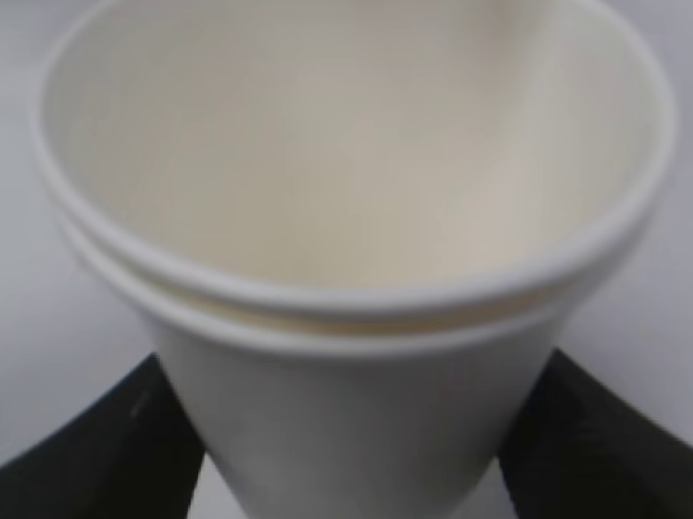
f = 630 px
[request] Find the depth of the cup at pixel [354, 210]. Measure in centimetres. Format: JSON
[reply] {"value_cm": 13.1}
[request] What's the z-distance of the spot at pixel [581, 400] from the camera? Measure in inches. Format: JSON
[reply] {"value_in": 3.5}
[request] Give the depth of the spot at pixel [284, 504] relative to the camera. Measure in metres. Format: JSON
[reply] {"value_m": 0.106}
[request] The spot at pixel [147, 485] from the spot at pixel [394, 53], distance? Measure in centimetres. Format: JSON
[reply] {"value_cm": 8.0}
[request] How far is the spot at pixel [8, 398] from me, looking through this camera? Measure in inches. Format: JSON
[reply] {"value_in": 6.6}
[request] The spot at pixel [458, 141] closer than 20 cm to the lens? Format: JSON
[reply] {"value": true}
